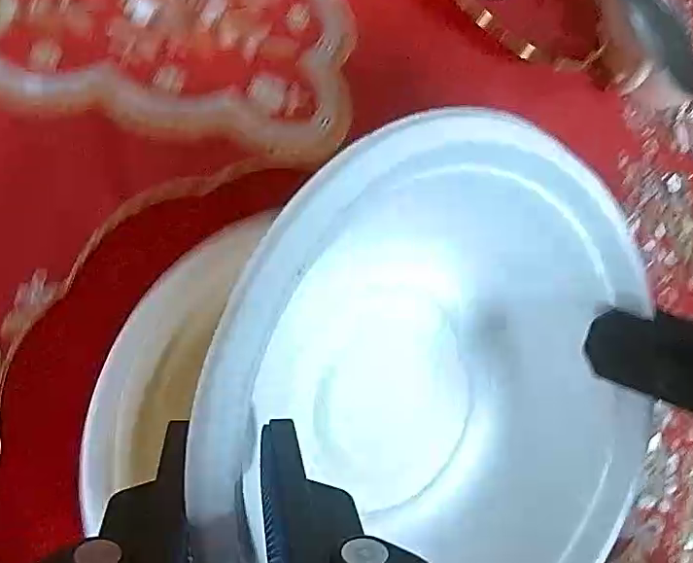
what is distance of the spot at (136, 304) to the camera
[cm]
15.7 cm.
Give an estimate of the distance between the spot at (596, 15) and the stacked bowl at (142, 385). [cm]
37.2 cm.
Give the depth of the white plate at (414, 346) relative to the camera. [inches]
6.3 in.
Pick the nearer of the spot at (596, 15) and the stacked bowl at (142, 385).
The stacked bowl at (142, 385).
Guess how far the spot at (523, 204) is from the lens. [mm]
144 mm.
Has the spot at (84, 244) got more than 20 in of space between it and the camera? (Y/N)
N.
